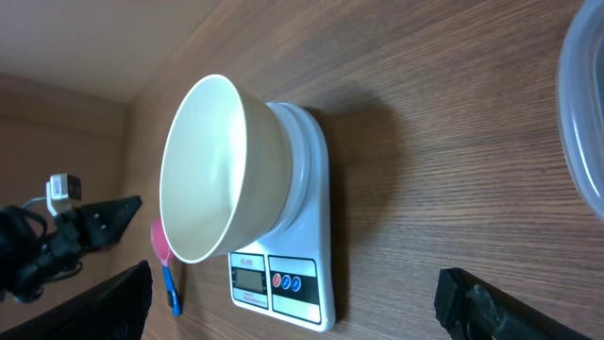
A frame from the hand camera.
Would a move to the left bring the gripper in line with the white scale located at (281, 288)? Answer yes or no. yes
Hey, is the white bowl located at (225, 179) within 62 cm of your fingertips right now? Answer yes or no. yes
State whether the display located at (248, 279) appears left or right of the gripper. left
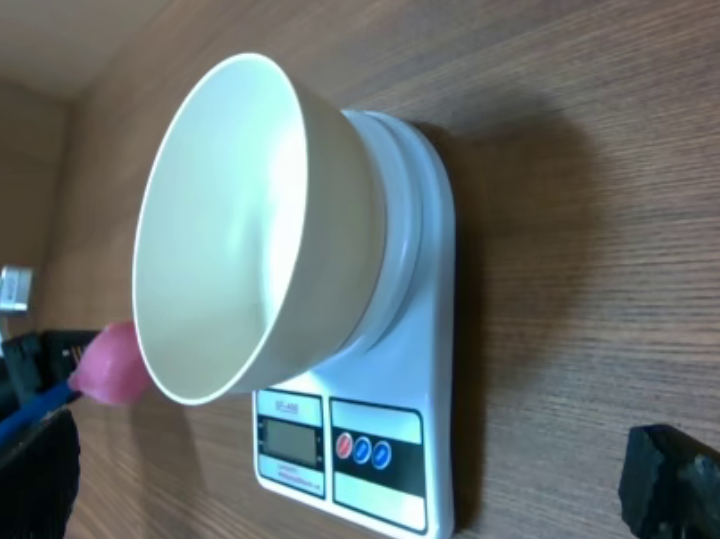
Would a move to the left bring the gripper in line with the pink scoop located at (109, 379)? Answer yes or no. yes
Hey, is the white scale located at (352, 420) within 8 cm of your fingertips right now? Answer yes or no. no
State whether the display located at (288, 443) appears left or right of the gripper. left
